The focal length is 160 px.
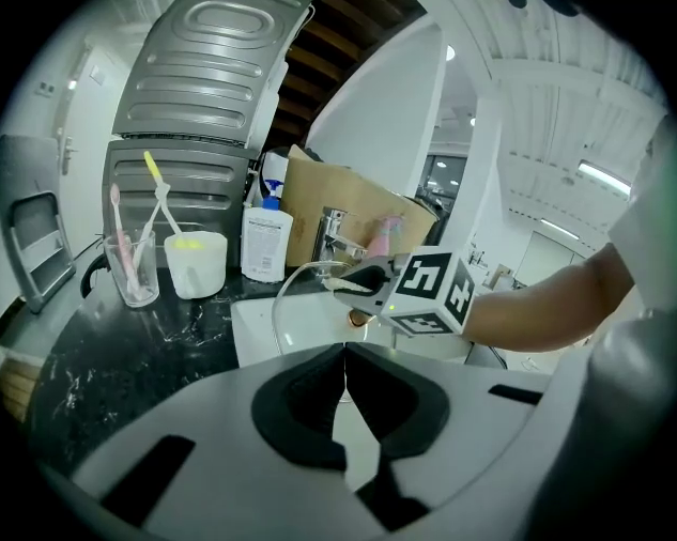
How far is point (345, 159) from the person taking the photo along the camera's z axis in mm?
1249

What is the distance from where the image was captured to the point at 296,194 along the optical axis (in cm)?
57.7

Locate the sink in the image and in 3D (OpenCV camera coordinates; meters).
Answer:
(258, 333), at (-0.153, 0.120, 0.281)

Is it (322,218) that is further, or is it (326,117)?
(326,117)

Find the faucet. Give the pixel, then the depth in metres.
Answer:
(333,234), 0.369 metres

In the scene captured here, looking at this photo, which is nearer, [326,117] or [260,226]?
[260,226]

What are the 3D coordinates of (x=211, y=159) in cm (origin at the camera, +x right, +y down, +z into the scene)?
(-39.8, -34.2, 36.3)

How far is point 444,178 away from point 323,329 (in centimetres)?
603.7

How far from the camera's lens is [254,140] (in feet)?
1.44

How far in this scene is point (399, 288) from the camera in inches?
6.61

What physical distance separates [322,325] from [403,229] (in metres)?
0.47

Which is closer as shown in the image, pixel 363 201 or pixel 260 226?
pixel 260 226

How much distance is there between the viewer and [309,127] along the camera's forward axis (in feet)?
5.31

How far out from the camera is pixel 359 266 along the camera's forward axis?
0.891 feet

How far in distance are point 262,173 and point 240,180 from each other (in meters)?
0.87

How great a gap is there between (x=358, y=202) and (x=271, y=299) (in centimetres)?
33.4

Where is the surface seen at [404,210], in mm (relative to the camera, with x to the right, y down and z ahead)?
(232, -211, 519)

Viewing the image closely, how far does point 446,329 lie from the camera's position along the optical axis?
14.1 centimetres

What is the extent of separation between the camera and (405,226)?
0.58m
